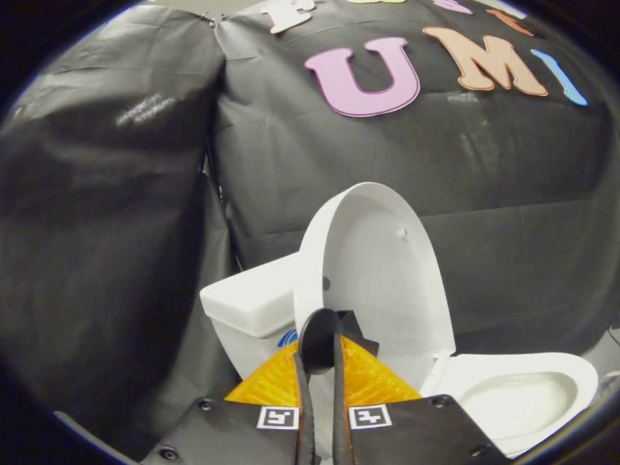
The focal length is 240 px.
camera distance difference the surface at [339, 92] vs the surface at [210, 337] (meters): 0.126
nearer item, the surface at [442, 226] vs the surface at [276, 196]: surface at [442, 226]
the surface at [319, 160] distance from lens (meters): 0.632
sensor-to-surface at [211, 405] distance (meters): 0.059
